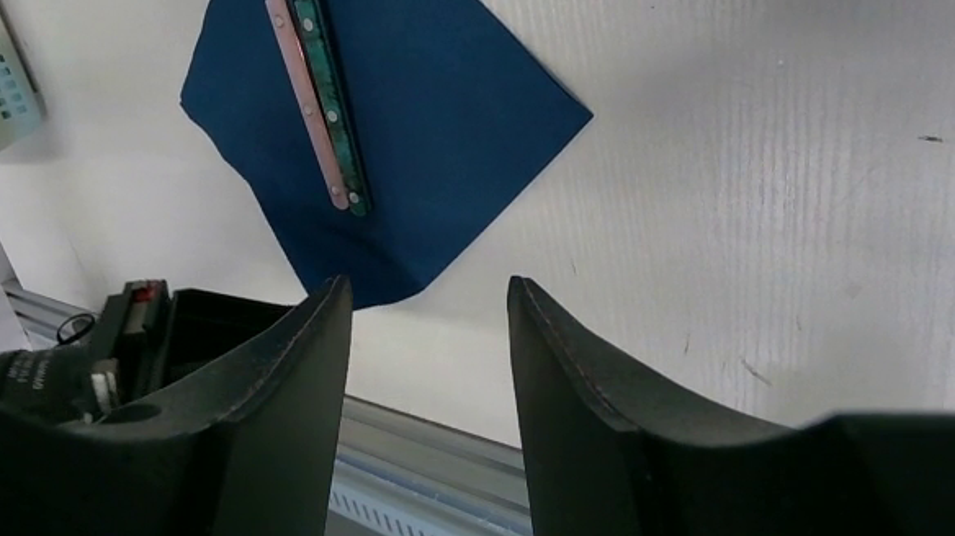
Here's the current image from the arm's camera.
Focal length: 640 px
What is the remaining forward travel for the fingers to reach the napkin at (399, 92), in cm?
15.7 centimeters
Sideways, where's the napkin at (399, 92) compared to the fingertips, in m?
left by 0.015 meters
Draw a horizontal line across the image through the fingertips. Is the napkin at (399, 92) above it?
yes
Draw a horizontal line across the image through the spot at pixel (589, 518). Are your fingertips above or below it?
above
